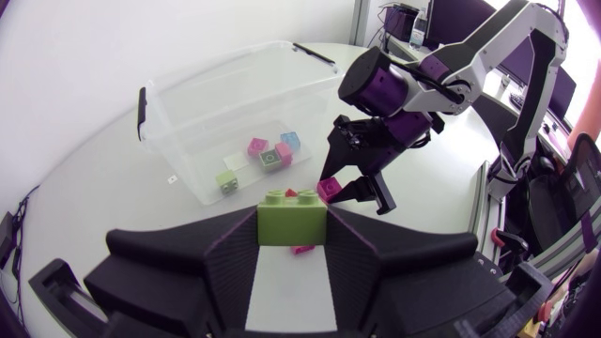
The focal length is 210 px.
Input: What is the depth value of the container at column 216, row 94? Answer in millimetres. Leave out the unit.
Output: 369
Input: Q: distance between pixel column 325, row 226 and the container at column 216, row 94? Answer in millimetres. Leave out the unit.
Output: 346
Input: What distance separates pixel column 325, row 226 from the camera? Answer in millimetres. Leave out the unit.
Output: 96
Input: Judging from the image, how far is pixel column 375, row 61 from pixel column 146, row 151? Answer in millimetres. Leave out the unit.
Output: 484
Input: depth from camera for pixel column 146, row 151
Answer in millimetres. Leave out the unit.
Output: 410
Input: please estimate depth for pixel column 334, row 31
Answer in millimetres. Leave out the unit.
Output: 1127
